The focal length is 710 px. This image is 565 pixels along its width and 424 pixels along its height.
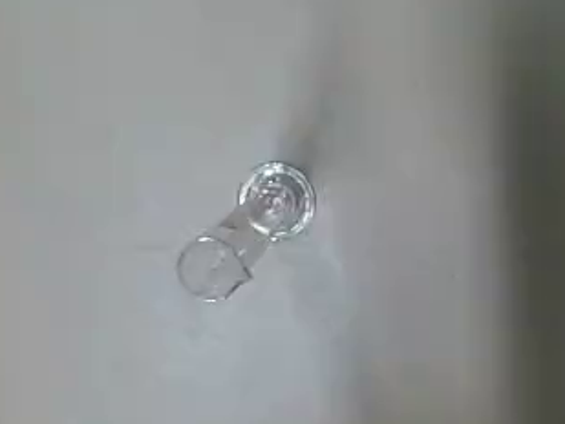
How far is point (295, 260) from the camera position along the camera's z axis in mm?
563

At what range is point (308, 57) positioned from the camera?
54.1 cm

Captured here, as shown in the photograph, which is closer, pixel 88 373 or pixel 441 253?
pixel 441 253

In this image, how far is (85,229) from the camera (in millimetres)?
579

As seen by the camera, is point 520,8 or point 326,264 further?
point 326,264

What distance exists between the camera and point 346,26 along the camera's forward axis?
535mm

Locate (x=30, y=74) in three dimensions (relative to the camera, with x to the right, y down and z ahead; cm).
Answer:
(-19.7, -10.7, 56.6)

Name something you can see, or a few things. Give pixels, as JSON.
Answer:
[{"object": "graduated cylinder", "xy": [245, 234]}]

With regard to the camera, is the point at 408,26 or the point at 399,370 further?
the point at 399,370

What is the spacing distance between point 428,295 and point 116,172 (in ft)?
0.87

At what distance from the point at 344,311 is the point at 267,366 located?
79mm

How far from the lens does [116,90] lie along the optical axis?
56.0cm

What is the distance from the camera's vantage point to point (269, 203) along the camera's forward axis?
557mm

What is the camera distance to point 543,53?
1.714 ft

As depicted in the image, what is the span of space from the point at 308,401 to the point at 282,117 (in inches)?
9.06

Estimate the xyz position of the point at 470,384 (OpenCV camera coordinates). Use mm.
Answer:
(151, 139, 561)

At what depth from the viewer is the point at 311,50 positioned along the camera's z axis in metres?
0.54

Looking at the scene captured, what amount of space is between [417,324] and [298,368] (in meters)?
0.10
